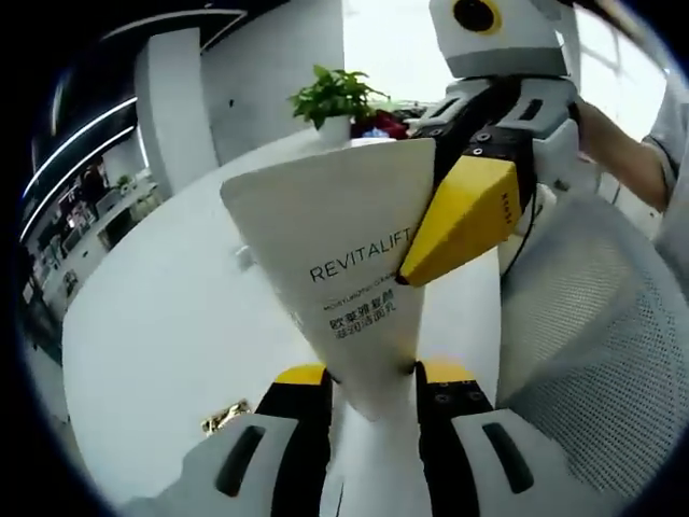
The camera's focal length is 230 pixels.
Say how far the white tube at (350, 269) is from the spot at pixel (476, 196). Approximately 4.1 cm
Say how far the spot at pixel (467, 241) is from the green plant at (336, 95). Approximately 95.2 cm
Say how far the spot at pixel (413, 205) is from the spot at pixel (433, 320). Approximately 18.7 cm
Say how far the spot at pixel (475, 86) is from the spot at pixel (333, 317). Approximately 14.1 cm
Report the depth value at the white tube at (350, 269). Approximately 6.5 cm
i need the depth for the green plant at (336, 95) Approximately 72.0 cm
